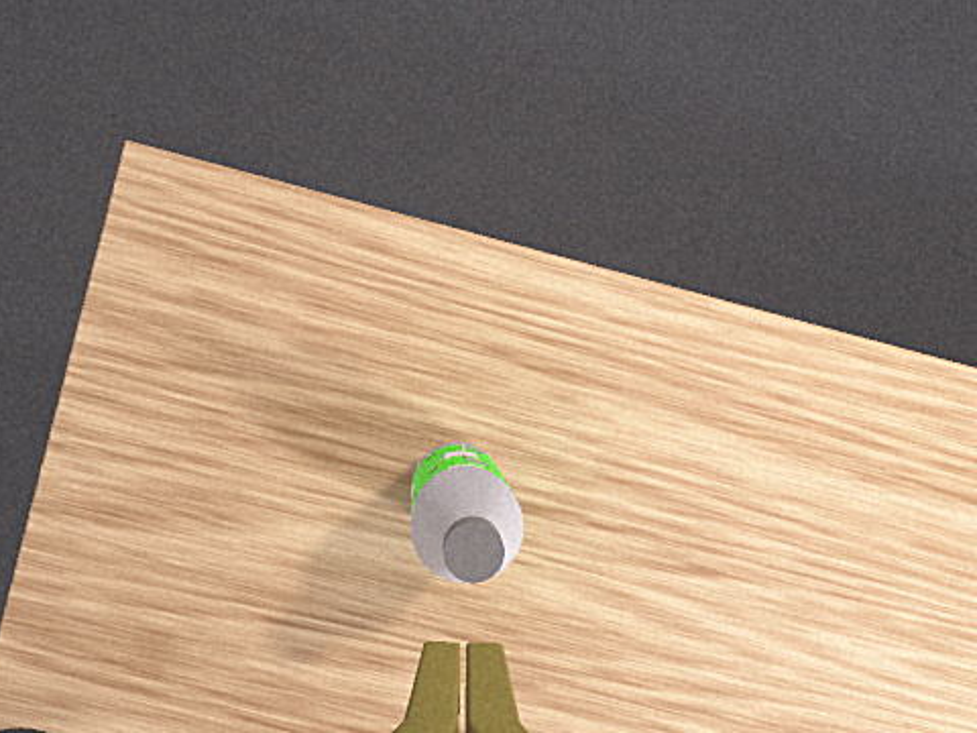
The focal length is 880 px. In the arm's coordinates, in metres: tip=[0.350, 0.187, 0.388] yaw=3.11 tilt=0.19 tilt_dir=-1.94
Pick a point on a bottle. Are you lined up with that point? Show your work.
Bottle: pixel (463, 514)
Going straight down, the gripper lands at: (426, 421)
Error right in the image ~ 0.017 m
Error up in the image ~ -0.030 m
Image right, in the arm's axes = (cos(yaw), sin(yaw)) = (cos(3.11), sin(3.11)) = (-1.000, 0.032)
Image up, in the arm's axes = (-sin(yaw), cos(yaw)) = (-0.032, -1.000)
Move = error right * image right + error up * image up = 0.017 * (-1.000, 0.032) + (-0.030) * (-0.032, -1.000) = (-0.016, 0.031) m
Goal = tip + move = (0.350, 0.187) + (-0.016, 0.031) = (0.334, 0.218) m
Length of the move = sqrt((-0.016)**2 + 0.031**2) = 0.035 m
Lined up (within 0.02 m)? 0.035 >= 0.02, so no
